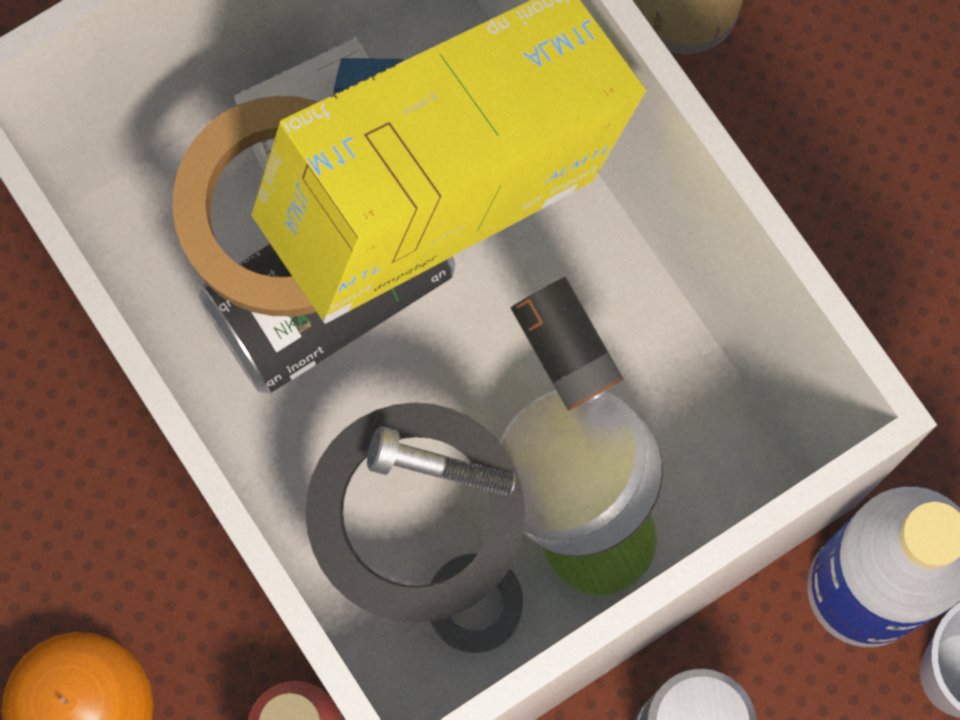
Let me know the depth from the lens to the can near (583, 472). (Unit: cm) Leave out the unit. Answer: 115.5
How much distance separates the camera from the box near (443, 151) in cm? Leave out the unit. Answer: 102.9
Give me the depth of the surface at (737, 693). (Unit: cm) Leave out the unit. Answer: 109.7
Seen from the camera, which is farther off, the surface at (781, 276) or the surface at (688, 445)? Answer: surface at (688, 445)
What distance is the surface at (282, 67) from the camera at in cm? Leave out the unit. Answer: 129.4
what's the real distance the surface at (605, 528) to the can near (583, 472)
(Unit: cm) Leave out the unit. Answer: 3.1
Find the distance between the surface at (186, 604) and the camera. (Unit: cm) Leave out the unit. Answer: 123.9
